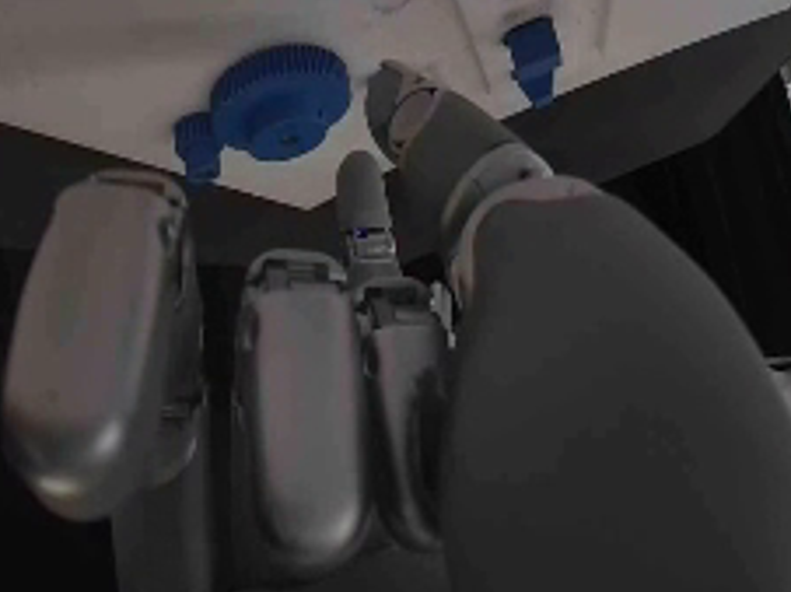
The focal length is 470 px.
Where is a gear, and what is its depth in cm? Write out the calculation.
Location: (271, 99)
Opposite edges: (263, 49), (298, 156)
Size in pixels = √((298 - 263)² + (156 - 49)²) = 113 px
Physical size ≈ 4.3 cm
Depth = focal length × physical size / size in pixels = 470 × 4.3 / 113 = 17.9 cm
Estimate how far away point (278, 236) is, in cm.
36.4
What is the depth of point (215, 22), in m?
0.138
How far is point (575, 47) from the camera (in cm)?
23.9
